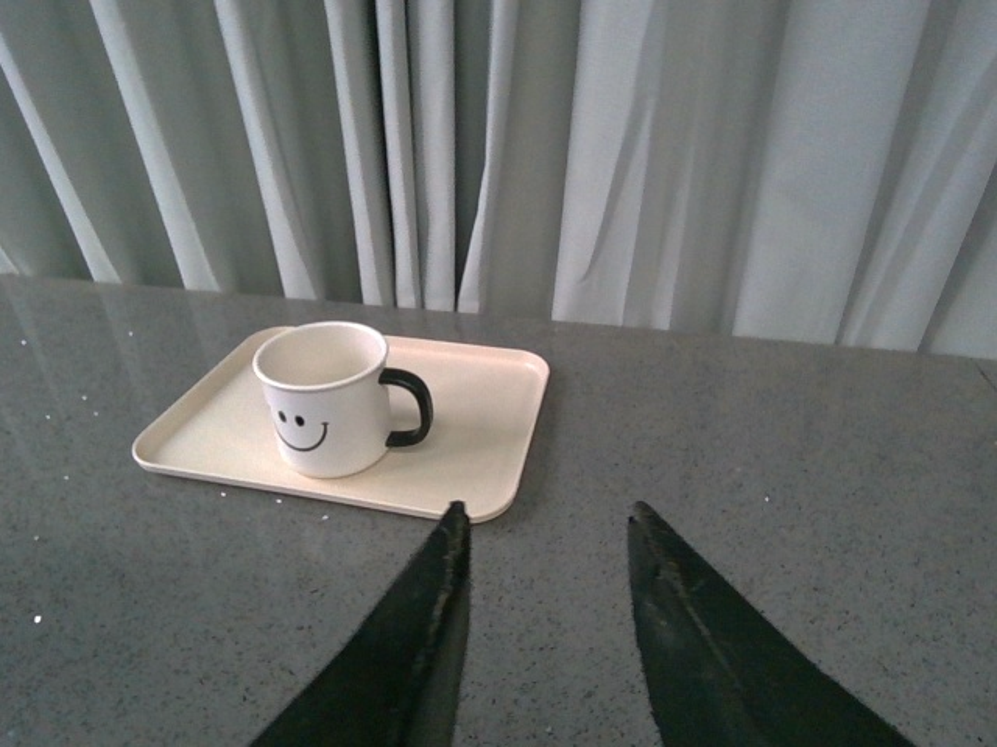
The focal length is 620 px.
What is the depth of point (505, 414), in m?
0.534
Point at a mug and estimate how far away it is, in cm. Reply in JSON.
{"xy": [327, 434], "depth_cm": 43.3}
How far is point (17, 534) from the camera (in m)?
0.421
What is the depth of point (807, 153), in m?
0.527
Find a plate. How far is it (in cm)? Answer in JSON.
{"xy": [215, 436], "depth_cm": 50.9}
